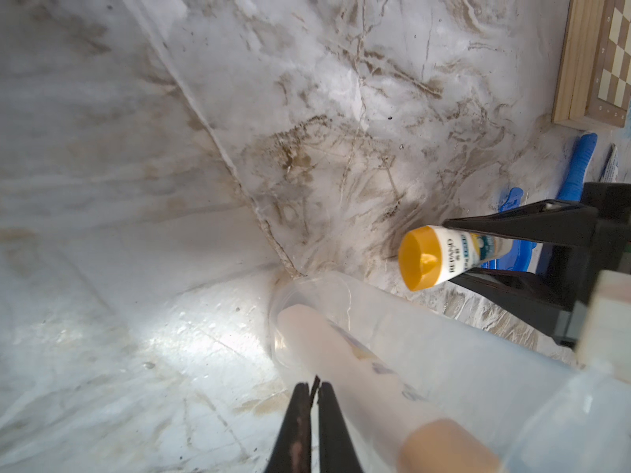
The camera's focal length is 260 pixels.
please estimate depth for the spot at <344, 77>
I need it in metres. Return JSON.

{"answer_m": 0.16}

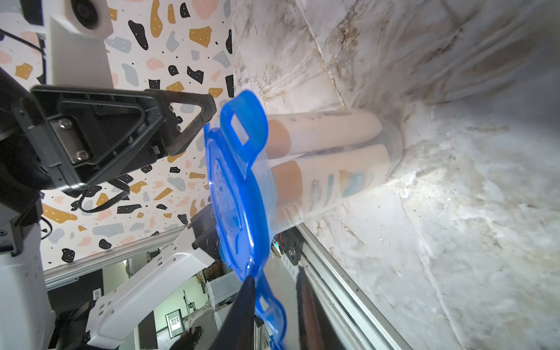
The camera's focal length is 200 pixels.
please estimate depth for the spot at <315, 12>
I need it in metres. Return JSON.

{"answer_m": 0.22}

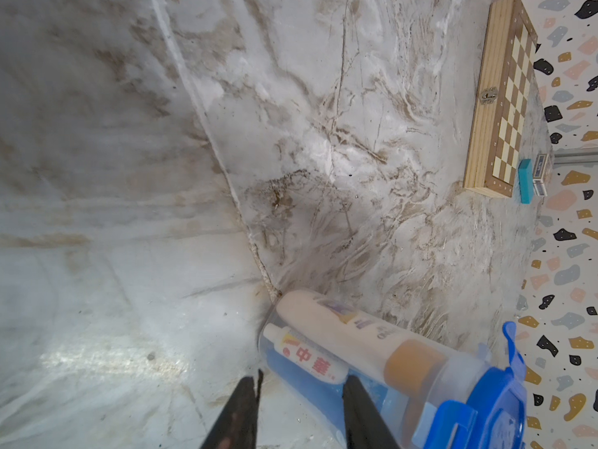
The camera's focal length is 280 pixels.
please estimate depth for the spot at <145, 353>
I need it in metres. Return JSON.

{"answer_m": 0.16}

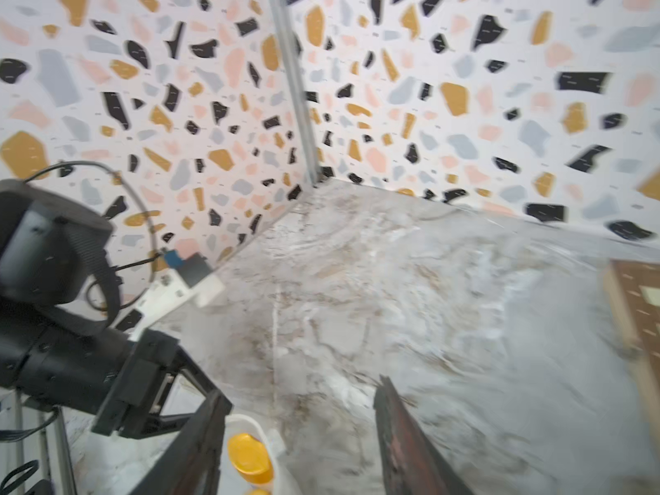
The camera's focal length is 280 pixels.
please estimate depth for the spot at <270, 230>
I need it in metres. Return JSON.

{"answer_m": 0.64}

